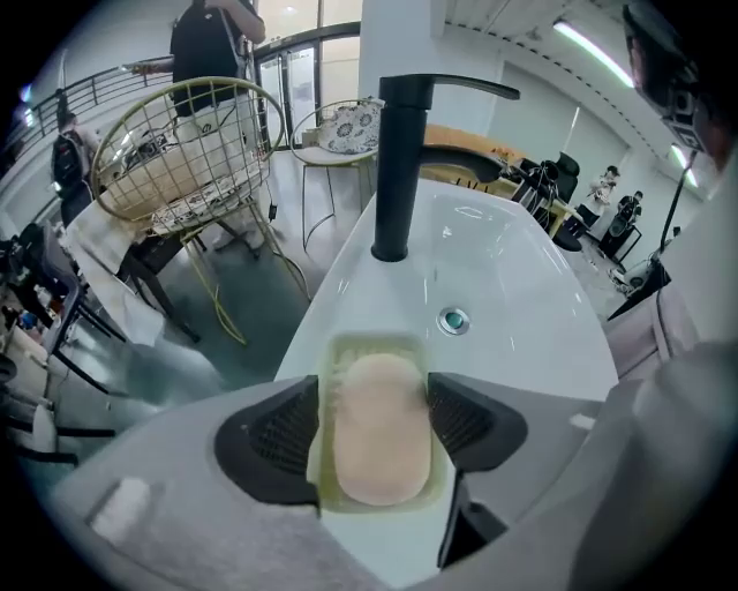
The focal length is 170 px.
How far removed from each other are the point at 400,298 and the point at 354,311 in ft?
0.171

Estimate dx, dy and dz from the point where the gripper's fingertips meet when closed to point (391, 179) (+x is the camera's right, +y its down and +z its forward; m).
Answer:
(0.011, -0.160, 0.039)

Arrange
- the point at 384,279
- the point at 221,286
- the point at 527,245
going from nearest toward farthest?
the point at 384,279
the point at 527,245
the point at 221,286

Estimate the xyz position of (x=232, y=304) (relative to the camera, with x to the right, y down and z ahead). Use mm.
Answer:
(-711, 70, 744)

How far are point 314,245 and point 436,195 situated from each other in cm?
85.3

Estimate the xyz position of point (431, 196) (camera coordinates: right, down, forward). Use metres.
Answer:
(0.136, -0.213, 0.355)

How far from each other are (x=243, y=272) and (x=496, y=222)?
1.165m

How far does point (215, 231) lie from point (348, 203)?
105.2 cm

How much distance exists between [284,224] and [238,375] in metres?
1.062

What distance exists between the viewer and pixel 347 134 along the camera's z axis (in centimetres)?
72.9

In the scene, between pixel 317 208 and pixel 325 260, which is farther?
pixel 317 208

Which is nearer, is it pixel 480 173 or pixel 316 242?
pixel 480 173

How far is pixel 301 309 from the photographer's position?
2.458 ft

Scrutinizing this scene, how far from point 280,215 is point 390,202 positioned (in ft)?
4.771

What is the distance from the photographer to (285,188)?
1.646 meters

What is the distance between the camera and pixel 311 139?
7.703 ft

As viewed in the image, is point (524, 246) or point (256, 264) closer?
point (524, 246)

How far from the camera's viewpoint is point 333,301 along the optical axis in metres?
0.183

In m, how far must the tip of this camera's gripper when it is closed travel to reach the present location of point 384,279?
0.113

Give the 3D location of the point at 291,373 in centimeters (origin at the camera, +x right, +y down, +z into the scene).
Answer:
(-7.0, 7.2, 13.5)

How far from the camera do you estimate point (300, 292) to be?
0.804 metres

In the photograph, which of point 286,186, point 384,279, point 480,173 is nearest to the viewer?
point 480,173

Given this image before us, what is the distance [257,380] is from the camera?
1.850ft

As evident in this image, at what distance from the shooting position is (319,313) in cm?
17.3

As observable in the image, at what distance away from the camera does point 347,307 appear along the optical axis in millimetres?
179

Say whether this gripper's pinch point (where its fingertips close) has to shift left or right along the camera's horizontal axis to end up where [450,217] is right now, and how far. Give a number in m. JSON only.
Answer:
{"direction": "right", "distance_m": 0.182}
